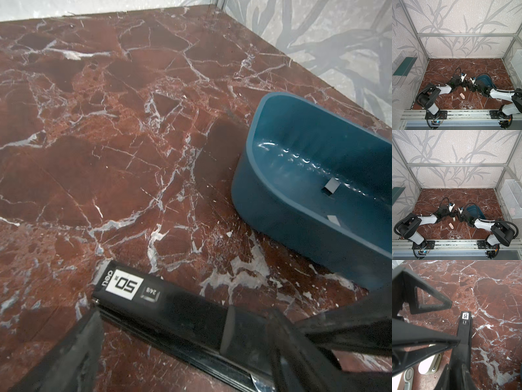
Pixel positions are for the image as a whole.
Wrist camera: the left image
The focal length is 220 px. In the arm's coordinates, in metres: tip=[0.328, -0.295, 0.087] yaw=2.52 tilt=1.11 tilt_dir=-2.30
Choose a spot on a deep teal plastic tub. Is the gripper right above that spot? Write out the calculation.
Deep teal plastic tub: at (262, 203)
Spot straight below the gripper: (168, 332)
Offset right in the image ≈ 0.077 m
Offset up in the image ≈ 0.088 m
Image right, in the arm's axes = (cos(yaw), sin(yaw)) = (cos(2.52), sin(2.52)) = (-0.813, 0.582)
Image up, in the arm's axes = (-sin(yaw), cos(yaw)) = (-0.582, -0.813)
Move = offset right × image right + offset up × image up = 0.077 × (-0.813, 0.582) + 0.088 × (-0.582, -0.813) = (-0.114, -0.027) m
Goal = tip + move = (0.328, -0.295) + (-0.114, -0.027) = (0.214, -0.322) m
Distance to move = √((-0.114)² + (-0.027)²) = 0.117 m
Lined up (within 0.02 m)? 0.117 ≥ 0.02, so no
